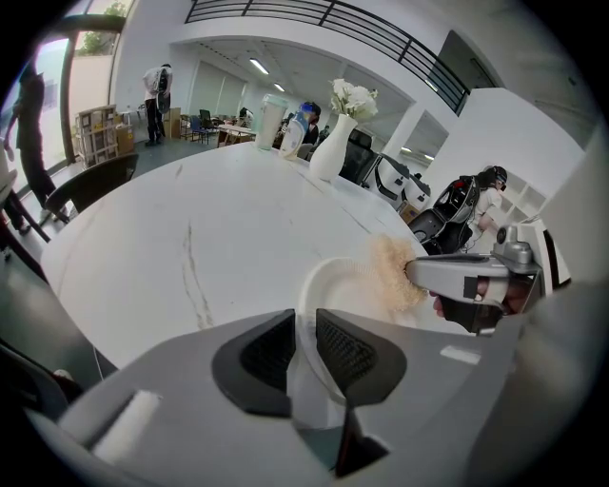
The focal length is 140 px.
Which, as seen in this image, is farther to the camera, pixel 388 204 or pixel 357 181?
pixel 357 181

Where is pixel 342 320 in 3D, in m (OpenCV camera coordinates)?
(0.027, 0.055, 0.091)

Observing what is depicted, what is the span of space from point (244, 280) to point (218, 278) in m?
0.02

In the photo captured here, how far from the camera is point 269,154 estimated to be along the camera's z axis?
44.4cm

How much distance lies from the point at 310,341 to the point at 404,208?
2623 mm

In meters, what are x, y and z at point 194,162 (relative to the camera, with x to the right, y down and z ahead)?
(-0.227, -0.165, 0.235)

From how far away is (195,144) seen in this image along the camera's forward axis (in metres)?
2.62

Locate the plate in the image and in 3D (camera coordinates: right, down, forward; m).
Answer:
(336, 282), at (0.036, 0.045, 0.153)

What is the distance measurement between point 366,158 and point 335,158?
5.667ft

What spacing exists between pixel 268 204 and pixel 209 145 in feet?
13.88

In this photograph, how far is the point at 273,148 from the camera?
525mm

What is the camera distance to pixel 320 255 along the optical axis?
185 millimetres

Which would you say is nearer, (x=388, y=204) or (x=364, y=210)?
(x=364, y=210)

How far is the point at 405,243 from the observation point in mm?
148

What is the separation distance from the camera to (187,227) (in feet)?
0.44

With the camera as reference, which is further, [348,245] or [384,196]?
[384,196]

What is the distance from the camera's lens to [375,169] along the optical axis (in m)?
1.91

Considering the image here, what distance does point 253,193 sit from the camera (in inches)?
9.04
